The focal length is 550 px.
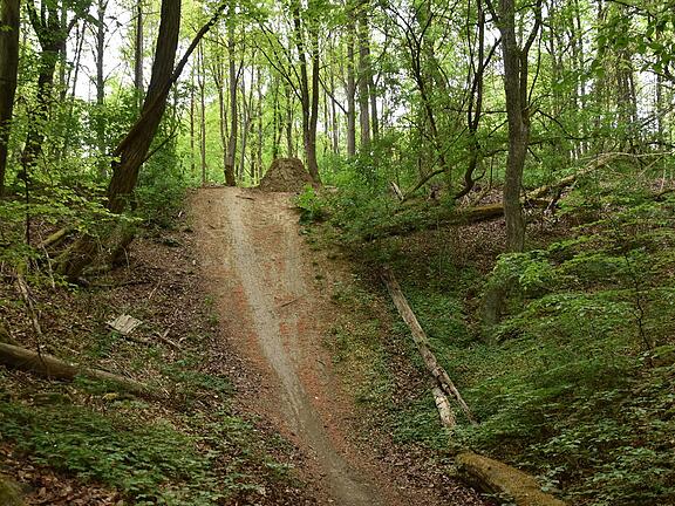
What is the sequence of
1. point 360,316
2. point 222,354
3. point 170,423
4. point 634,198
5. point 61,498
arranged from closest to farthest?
point 61,498
point 170,423
point 634,198
point 222,354
point 360,316

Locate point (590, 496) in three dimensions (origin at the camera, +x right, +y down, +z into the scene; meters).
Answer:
(2.71, 2.62, 6.18)

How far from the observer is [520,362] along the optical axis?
996 centimetres

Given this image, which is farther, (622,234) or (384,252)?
(384,252)

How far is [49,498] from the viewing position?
4.49m

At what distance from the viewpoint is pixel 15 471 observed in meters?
4.65

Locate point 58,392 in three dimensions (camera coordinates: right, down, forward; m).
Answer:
(-3.57, 1.79, 6.86)

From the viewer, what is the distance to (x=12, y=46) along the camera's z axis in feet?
20.3

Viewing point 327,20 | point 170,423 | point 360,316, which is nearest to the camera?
point 170,423

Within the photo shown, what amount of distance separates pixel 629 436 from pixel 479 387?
2897mm

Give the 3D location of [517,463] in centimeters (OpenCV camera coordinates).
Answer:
(238, 280, 756)

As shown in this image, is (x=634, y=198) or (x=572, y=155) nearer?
(x=634, y=198)

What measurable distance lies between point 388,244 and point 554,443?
943cm

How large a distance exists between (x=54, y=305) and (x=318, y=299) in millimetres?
6329

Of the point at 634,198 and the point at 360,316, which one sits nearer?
the point at 634,198

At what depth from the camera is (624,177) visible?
40.4ft

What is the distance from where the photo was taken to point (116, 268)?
13473mm

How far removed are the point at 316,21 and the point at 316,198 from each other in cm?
595

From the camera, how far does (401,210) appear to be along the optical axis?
15877 millimetres

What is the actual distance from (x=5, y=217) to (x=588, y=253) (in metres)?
8.64

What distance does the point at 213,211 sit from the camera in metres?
19.1

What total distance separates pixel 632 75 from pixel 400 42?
1143 centimetres

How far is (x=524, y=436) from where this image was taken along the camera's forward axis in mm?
8073
